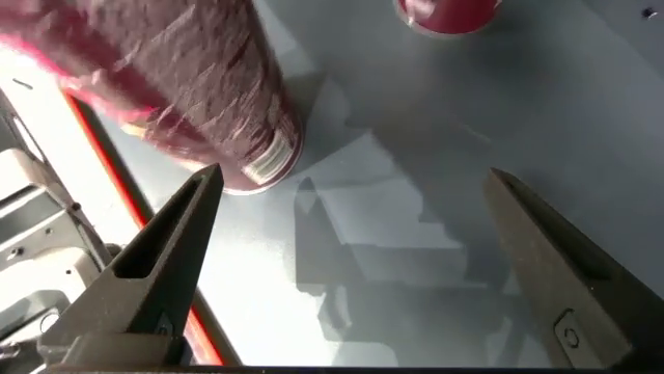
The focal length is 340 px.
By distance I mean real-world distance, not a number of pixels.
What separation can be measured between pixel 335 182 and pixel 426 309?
87 mm

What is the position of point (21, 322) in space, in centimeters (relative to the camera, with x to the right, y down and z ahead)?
(-32.4, 14.3, 34.9)

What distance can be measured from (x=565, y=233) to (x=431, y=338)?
11.5 cm

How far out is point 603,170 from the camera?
190 millimetres

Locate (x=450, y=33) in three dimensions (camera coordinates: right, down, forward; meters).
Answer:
(0.075, -0.096, 0.211)

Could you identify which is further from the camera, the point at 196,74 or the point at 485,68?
the point at 485,68

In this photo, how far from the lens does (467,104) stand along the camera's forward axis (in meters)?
0.204

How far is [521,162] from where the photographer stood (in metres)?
0.195

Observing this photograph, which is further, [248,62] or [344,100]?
[344,100]

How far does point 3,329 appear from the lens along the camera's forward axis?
0.340 m

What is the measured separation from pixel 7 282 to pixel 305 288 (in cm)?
35.7

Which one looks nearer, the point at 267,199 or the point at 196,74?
the point at 196,74

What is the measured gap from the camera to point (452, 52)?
0.694 feet

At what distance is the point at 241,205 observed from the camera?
0.200m

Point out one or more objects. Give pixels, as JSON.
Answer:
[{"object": "back can", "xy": [446, 10]}]

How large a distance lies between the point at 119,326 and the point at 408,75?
19.7 centimetres

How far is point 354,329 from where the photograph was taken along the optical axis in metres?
0.182

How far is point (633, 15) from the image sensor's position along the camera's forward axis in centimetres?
20.1
